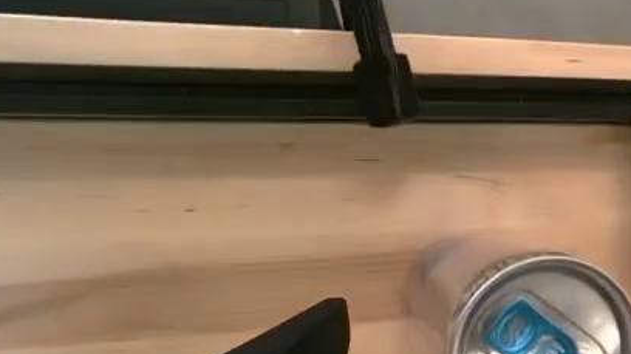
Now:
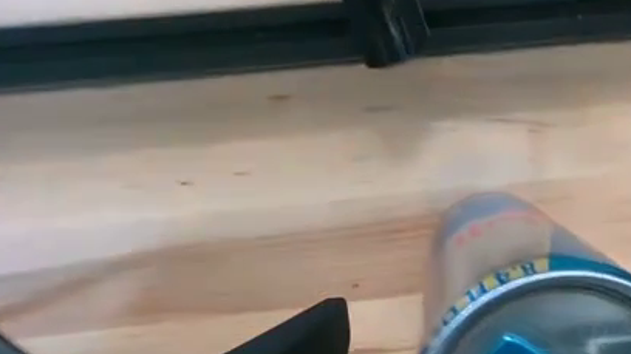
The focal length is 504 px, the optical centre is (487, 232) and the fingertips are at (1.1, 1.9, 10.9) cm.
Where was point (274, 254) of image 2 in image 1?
[264, 279]
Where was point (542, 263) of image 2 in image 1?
[541, 252]
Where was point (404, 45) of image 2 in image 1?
[401, 111]
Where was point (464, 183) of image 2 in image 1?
[436, 227]
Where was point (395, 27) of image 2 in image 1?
[397, 96]
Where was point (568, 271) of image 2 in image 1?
[559, 256]
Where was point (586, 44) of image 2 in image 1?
[537, 123]
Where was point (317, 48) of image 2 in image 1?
[327, 107]
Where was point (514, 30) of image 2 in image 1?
[485, 107]
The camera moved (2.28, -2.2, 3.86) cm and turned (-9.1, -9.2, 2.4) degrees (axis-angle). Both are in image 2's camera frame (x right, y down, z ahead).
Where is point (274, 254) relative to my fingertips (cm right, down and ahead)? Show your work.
In image 1: (264, 279)
Lens distortion: small
With the camera's turn undone = (264, 279) rotated by (9.1, 9.2, -2.4) degrees = (356, 205)
Disparity in x = 356 - 274 = 82 px
Pixels from centre = 356 - 487 = -131 px
Depth = (focal length · move right - pixels from centre · move ahead) / disparity = (504 · 2.28 - (-131) · 3.86) / 82 = (1149.12 - (-505.66)) / 82 = 1654.78 / 82 = 20.2 cm
Right of the camera = (x - centre x) · depth / focal length = (274 - 487) · 20.2 / 504 = -8.5 cm
Down from the camera = (y - centre y) · depth / focal length = (254 - 232) · 20.2 / 504 = 0.9 cm
From the fingertips = (right, down, depth) - fingertips = (-8.5, 0.9, 20.2) - (1.1, 1.9, 10.9) = (-9.6, -1.0, 9.3) cm
If I closed now, would that point be between the fingertips? no
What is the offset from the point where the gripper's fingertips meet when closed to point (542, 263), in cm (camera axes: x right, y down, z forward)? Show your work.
In image 1: (541, 252)
Lens distortion: small
With the camera's turn undone = (541, 252) rotated by (9.1, 9.2, -2.4) degrees = (625, 167)
Disparity in y = 167 - 263 = -96 px
Pixels from centre = 167 - 232 = -65 px
Depth = (focal length · move down - pixels from centre · move ahead) / disparity = (504 · (-2.2) - (-65) · 3.86) / (-96) = (-1108.8 - (-250.9)) / (-96) = -857.9 / (-96) = 8.9 cm
Right of the camera = (x - centre x) · depth / focal length = (542 - 487) · 8.9 / 504 = 1.0 cm
Down from the camera = (y - centre y) · depth / focal length = (263 - 232) · 8.9 / 504 = 0.5 cm
From the fingertips = (right, down, depth) - fingertips = (1.0, 0.5, 8.9) - (1.1, 1.9, 10.9) = (-0.1, -1.4, -2.0) cm
If I closed now, would that point be between the fingertips? no
